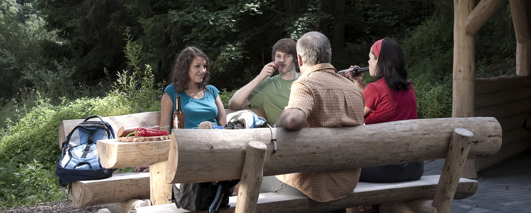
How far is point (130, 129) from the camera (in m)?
3.299
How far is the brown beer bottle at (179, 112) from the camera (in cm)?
398.4
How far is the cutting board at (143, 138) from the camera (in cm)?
323.1
